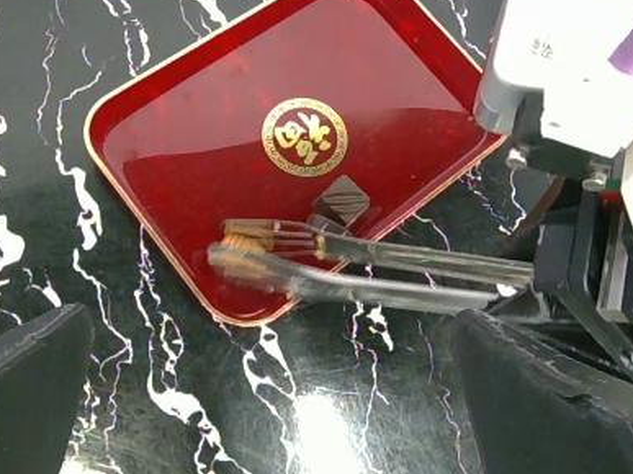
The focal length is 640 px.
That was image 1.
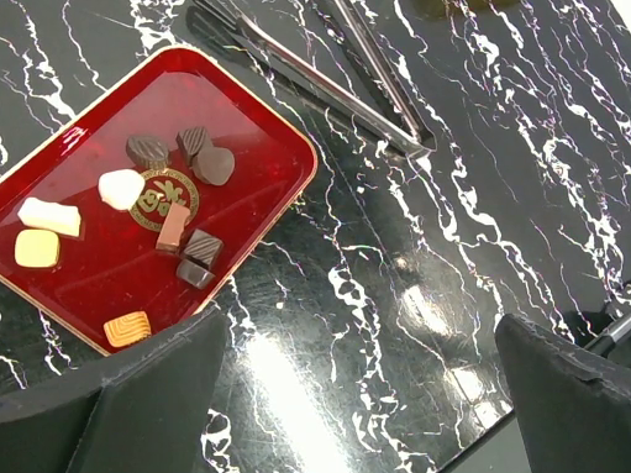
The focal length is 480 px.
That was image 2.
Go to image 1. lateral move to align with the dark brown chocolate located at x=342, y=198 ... right 38 mm
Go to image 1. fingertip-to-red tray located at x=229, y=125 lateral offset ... left 32 mm
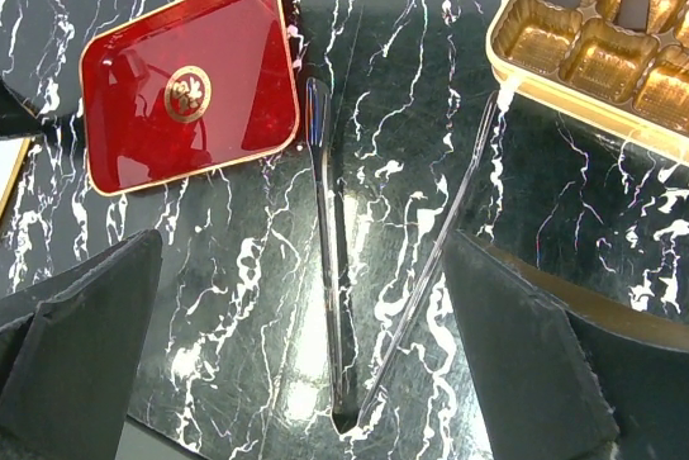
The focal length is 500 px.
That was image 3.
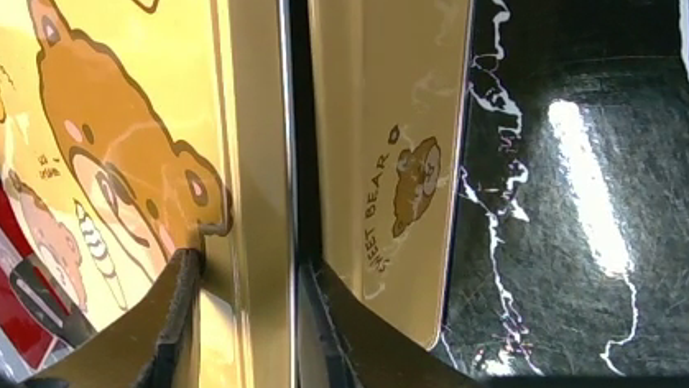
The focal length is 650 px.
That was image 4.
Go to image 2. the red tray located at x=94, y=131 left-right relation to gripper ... left
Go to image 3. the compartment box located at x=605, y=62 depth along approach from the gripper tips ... 181 mm
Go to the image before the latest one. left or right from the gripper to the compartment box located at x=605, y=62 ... right
